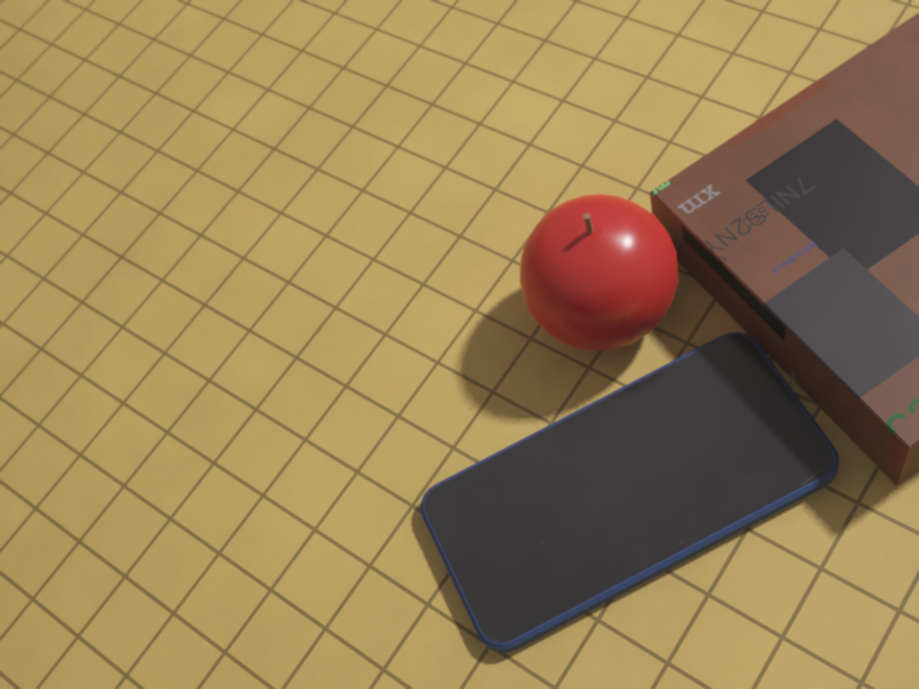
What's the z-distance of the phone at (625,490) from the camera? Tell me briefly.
About 41.2 cm from the camera.
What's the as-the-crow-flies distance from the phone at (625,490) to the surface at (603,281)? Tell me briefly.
~7.8 cm
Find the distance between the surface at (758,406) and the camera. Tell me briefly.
Around 41.7 cm.
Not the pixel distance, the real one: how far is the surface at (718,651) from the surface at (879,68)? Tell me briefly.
24.1 cm
